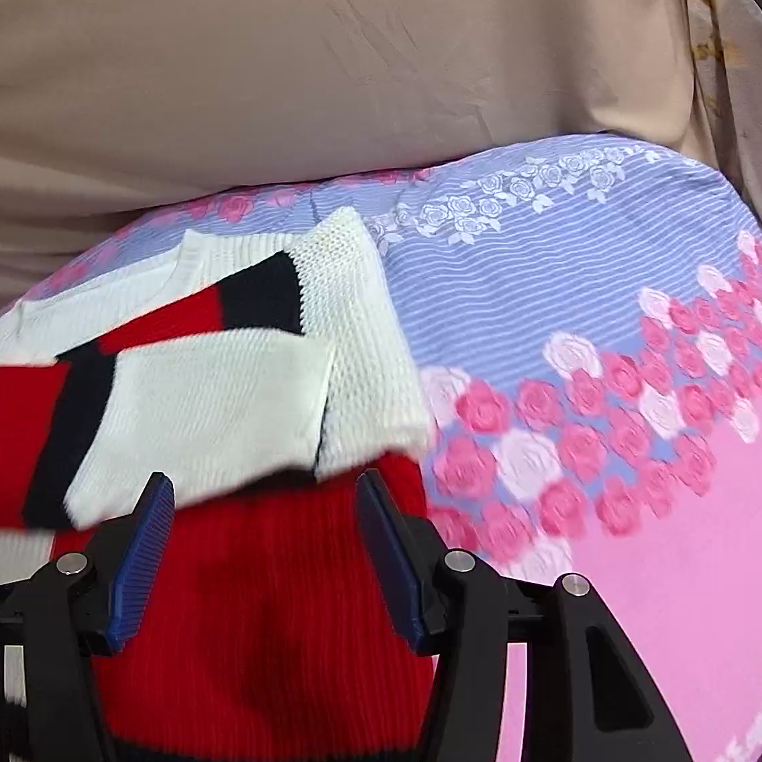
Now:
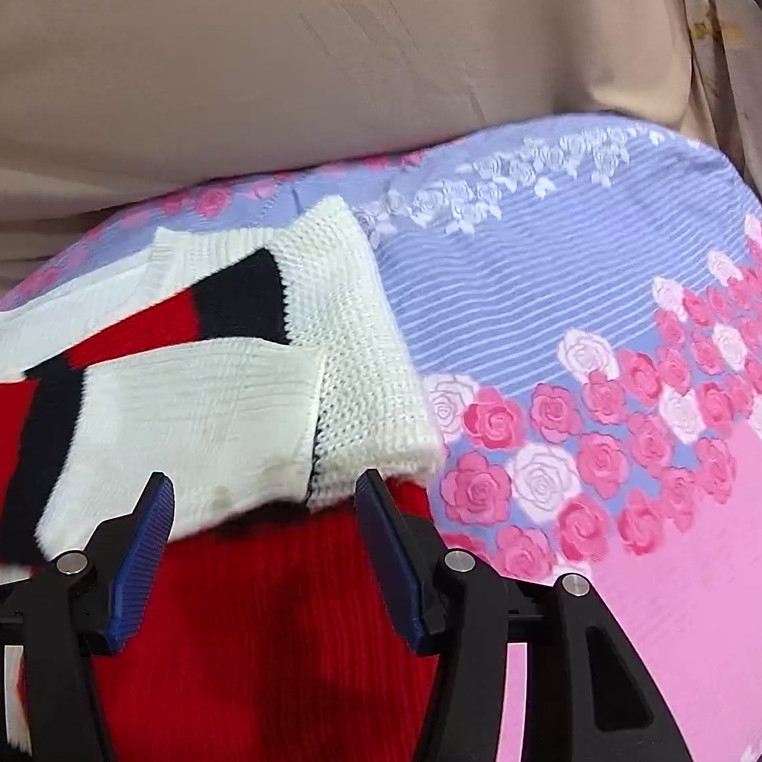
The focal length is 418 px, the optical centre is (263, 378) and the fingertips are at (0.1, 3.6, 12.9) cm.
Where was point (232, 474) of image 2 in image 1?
[244, 448]
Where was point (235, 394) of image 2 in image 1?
[253, 378]
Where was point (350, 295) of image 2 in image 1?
[359, 295]
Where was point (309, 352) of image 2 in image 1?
[321, 343]
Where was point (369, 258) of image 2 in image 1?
[377, 264]
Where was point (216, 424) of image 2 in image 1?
[232, 405]
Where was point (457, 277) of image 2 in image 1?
[456, 282]
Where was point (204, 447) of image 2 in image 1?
[219, 425]
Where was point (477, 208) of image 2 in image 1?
[478, 222]
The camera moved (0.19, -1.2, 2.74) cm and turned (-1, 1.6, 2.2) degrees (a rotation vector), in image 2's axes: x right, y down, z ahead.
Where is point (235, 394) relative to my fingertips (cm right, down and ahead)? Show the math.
Same point in image 1: (253, 378)
Lens distortion: small
Corrected for the turn = (253, 378) rotated by (1, -1.6, -2.2) degrees = (241, 371)
Shift in y = 371 - 394 = -23 px
Pixels from centre = 371 - 378 = -7 px
Depth = (focal length * move down - pixels from centre * move ahead) / shift = (418 * (-1.2) - (-7) * 2.74) / (-23) = (-501.6 - (-19.18)) / (-23) = -482.42 / (-23) = 21.0 cm
Right of the camera = (x - centre x) * depth / focal length = (235 - 263) * 21.0 / 418 = -1.4 cm
Down from the camera = (y - centre y) * depth / focal length = (394 - 378) * 21.0 / 418 = 0.8 cm
Offset = (right, down, depth) - fingertips = (-1.4, 0.8, 21.0) - (0.1, 3.6, 12.9) = (-1.5, -2.8, 8.1) cm
Would closing now pinch that exact spot? no
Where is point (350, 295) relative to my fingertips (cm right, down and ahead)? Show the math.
Same point in image 1: (359, 295)
Lens distortion: too large to triangulate
Estimated depth ~ 21.9 cm
Right of the camera ~ 4.7 cm
Down from the camera ~ -4.5 cm
Offset = (right, down, depth) - fingertips = (4.7, -4.5, 21.9) - (0.1, 3.6, 12.9) = (4.6, -8.1, 9.0) cm
Would closing now pinch that exact spot? no
